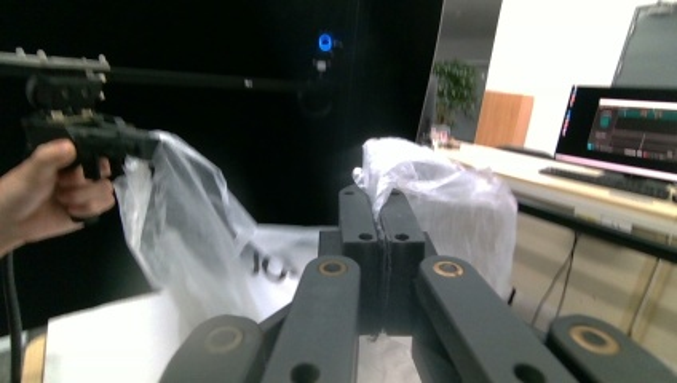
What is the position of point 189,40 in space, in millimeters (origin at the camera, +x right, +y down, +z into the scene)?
(-562, -569, 1304)

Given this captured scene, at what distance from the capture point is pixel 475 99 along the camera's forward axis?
171.47 inches

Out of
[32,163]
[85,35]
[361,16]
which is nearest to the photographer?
[32,163]

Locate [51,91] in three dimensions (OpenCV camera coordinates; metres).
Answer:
(-0.259, -0.090, 0.312)

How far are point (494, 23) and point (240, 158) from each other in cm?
378.2

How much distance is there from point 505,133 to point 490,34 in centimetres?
120.8

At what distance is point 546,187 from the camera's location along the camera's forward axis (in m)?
1.349

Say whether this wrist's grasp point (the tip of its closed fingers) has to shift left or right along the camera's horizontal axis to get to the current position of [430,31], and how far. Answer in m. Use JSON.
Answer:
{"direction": "right", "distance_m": 0.377}

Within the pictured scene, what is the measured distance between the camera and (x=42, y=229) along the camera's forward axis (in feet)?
1.138

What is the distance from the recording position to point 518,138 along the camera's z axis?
150.21 inches

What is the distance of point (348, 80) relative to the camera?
5.282ft

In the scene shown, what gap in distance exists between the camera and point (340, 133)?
1.689 meters

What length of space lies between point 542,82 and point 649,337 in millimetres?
3169

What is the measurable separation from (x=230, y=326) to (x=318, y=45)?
5.586 feet

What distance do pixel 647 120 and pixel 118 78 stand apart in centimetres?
206.6

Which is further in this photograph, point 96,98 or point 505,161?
point 505,161

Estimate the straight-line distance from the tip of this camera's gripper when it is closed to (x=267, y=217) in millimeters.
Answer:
1641

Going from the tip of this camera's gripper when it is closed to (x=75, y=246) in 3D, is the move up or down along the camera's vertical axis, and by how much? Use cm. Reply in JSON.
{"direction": "down", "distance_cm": 20.0}

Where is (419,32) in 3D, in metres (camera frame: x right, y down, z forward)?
(0.343, -0.670, 1.463)

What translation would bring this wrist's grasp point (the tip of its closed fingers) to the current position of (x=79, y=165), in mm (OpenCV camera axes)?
(-253, -31, 212)

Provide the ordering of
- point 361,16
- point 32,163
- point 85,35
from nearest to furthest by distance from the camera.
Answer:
point 32,163 < point 85,35 < point 361,16

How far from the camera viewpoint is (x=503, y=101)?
3.862 m

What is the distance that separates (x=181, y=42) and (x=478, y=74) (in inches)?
151.90

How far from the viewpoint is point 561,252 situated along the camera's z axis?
54.55 inches

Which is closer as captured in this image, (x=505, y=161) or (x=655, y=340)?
(x=655, y=340)

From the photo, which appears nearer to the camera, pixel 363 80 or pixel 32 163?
pixel 32 163

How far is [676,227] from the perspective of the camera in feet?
3.496
